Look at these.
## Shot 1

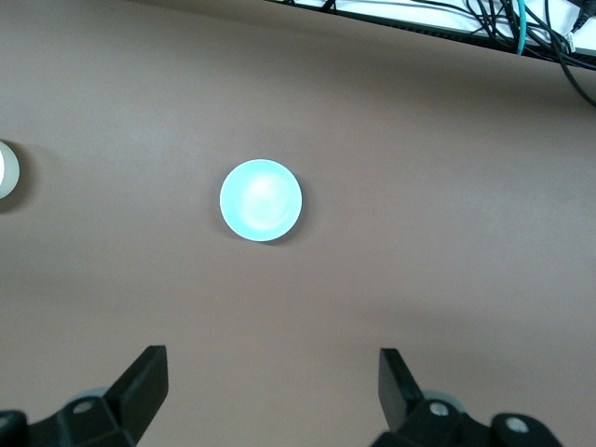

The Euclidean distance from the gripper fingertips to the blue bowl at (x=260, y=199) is 0.417 metres.
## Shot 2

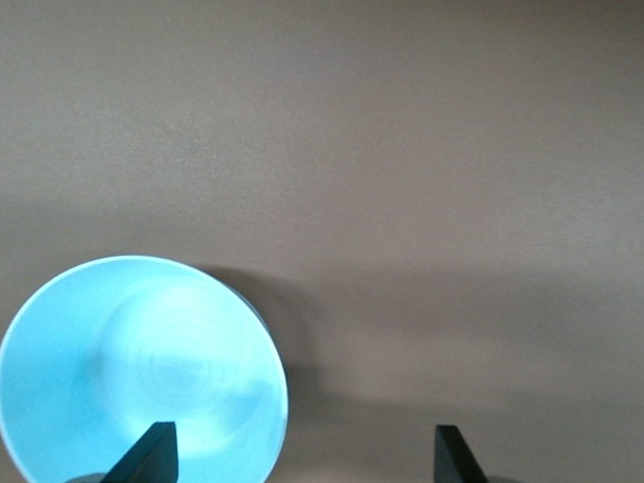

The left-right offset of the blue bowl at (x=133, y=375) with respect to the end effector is 0.091 metres left.
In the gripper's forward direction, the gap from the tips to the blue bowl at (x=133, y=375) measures 0.055 metres.
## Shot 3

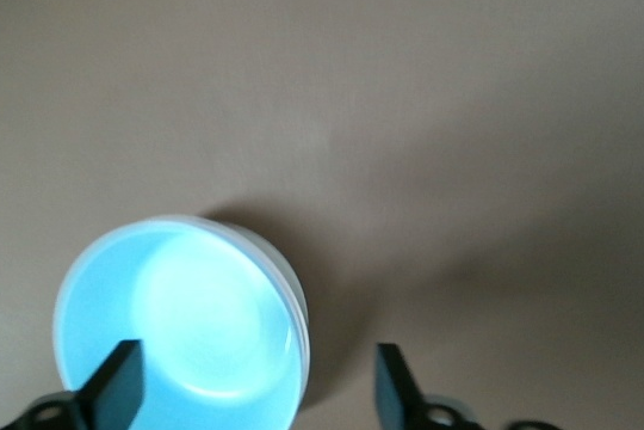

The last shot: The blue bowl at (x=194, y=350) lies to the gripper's left.
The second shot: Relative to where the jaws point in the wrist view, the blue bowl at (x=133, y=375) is 0.003 metres up.
